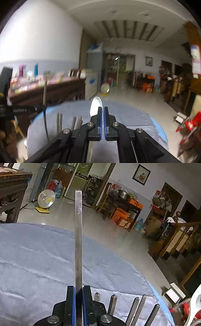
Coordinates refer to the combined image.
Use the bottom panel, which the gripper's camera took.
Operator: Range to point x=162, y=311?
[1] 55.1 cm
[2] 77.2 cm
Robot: [1] 55.1 cm
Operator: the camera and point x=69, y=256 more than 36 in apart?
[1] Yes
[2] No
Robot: [2] No
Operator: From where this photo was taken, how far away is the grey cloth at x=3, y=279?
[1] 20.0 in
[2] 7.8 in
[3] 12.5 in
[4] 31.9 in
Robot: [3] 12.5 in
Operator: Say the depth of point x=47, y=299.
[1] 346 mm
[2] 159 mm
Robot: [1] 346 mm
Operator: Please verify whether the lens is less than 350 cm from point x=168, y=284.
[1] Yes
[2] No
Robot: [1] Yes
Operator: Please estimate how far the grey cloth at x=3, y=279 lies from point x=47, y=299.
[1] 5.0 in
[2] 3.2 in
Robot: [1] 5.0 in
